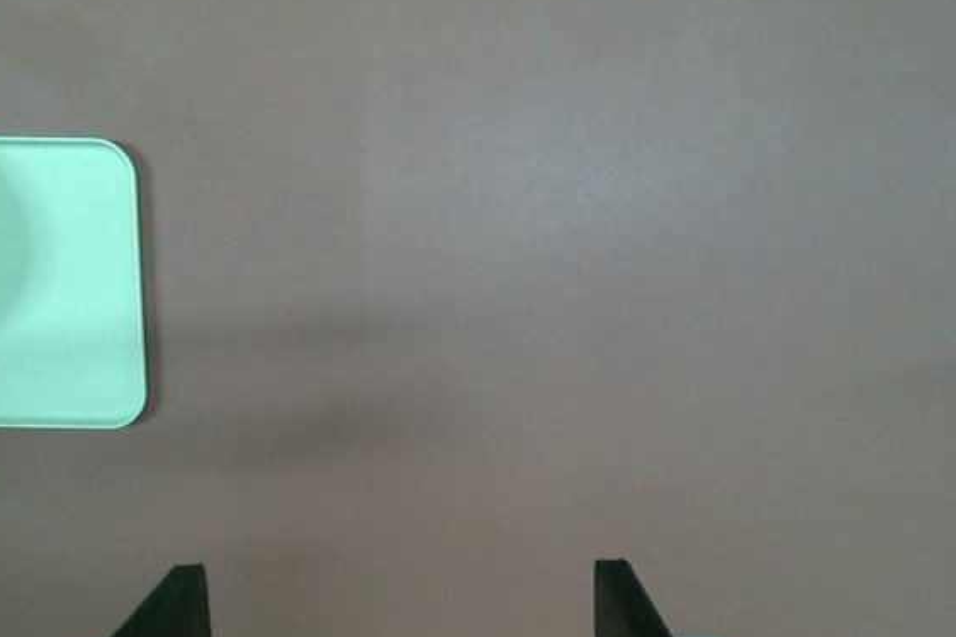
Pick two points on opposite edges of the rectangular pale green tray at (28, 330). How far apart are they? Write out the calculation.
Real size ≈ 26.7 cm
Edge pixels: (22, 138), (22, 425)
Size in pixels = 425 − 138 = 287 px
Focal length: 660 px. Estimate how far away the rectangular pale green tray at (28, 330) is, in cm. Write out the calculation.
Depth = focal length × real size ÷ size in pixels = 660 × 26.7 ÷ 287 = 61.4 cm
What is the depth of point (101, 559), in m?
0.646
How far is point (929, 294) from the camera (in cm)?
60.5
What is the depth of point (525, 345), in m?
0.613
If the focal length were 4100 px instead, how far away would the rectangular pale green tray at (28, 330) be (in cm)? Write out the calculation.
Depth = focal length × real size ÷ size in pixels = 4100 × 26.7 ÷ 287 = 381.4 cm
